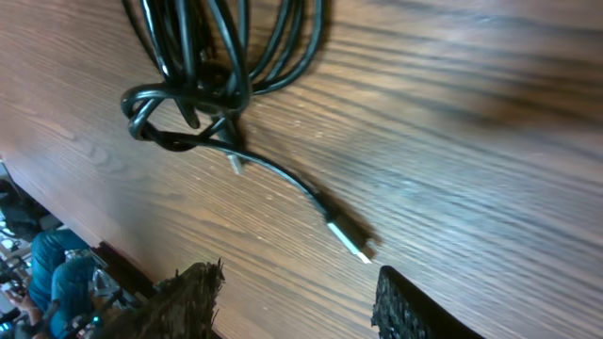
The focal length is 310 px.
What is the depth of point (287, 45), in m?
0.134
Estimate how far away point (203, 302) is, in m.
0.082
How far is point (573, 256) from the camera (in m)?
0.108
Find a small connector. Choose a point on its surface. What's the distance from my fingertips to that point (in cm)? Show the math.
Where the fingertips would meet: pixel (298, 280), depth ≈ 9.5 cm
Small connector: pixel (352, 235), depth ≈ 16.0 cm
Ahead = object depth − fingertip depth = 16.0 − 9.5 = 6.5 cm
Right of the fingertips ≈ 2.8 cm
Down from the fingertips ≈ 0.0 cm
Straight-line distance = √(ahead² + right² + down²) = √(6.5² + 2.8² + 0.0²) = 7.1 cm
